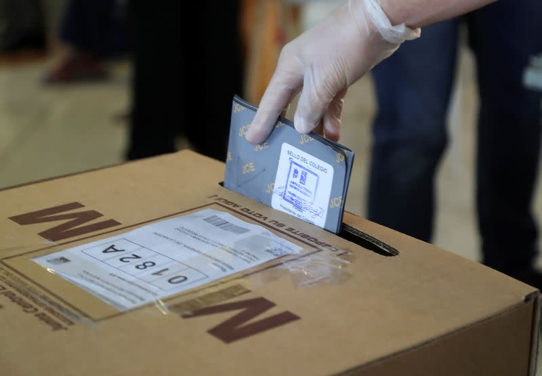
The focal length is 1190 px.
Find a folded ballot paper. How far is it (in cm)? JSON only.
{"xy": [289, 169], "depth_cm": 120.0}
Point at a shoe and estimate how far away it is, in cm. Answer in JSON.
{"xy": [77, 71], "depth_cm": 394.9}
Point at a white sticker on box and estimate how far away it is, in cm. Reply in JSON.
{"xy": [167, 257], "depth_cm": 109.8}
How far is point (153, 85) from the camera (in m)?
2.48
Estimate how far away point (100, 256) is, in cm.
110.6
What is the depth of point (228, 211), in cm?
122.1
